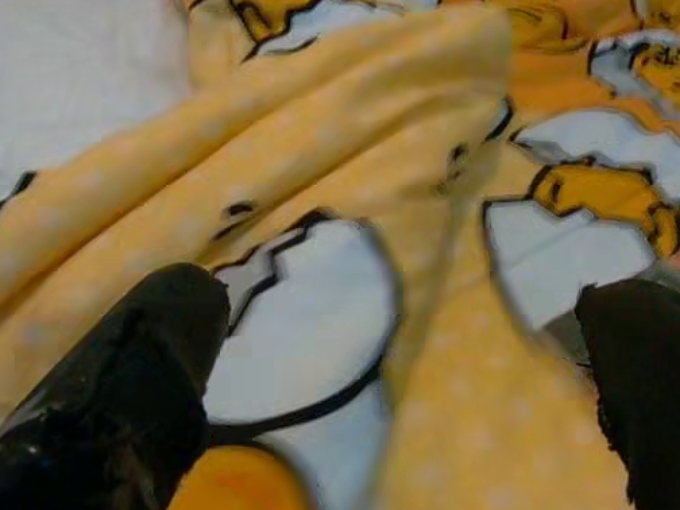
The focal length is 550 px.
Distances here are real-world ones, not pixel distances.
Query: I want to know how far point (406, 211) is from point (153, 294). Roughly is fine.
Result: 17 cm
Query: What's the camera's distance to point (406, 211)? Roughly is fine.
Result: 25 cm
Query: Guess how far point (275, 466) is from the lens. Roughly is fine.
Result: 18 cm
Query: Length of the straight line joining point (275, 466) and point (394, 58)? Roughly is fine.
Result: 22 cm
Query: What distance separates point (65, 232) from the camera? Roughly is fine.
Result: 24 cm
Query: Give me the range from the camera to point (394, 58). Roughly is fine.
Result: 30 cm
